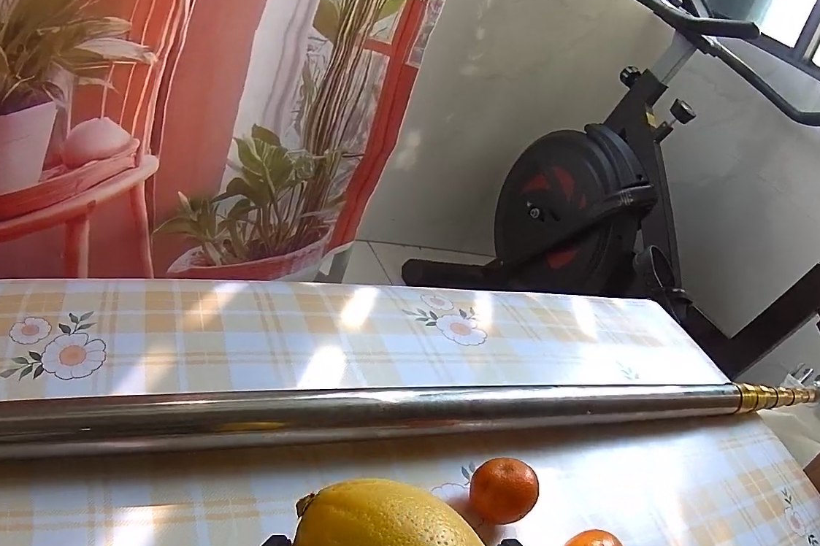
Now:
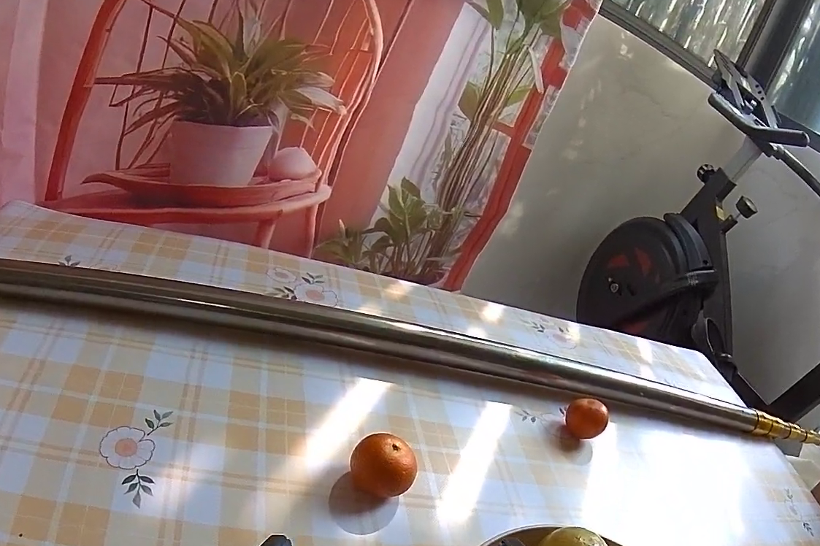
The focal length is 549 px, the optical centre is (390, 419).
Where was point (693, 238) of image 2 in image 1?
[622, 150]
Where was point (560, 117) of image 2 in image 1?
[451, 28]
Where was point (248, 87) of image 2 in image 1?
[10, 60]
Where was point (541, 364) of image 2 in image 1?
[425, 411]
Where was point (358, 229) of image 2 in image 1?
[206, 198]
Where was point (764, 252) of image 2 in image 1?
[704, 160]
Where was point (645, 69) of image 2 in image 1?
out of view
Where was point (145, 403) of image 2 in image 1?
out of view
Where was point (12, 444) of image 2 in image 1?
out of view
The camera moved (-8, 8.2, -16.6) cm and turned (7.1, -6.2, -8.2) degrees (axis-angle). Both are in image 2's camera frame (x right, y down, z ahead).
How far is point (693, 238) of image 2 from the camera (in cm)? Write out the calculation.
Match in image 1: (622, 150)
Lens distortion: too large to triangulate
Estimated depth: about 116.4 cm
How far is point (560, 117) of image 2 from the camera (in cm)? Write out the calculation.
Match in image 1: (451, 28)
Lens distortion: too large to triangulate
Estimated depth: about 130.1 cm
